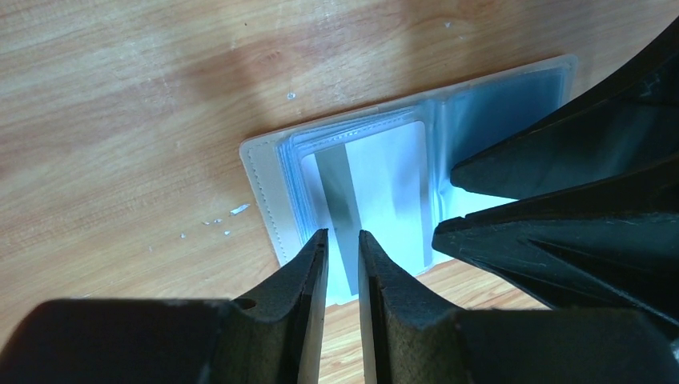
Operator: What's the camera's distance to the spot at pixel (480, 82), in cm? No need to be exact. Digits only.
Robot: 15
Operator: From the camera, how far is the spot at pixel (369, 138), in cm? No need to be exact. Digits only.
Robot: 15
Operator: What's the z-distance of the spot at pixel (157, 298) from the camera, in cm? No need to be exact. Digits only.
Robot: 16
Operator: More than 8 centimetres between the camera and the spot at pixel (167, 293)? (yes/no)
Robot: Yes
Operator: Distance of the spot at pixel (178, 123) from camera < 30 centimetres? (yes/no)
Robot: Yes
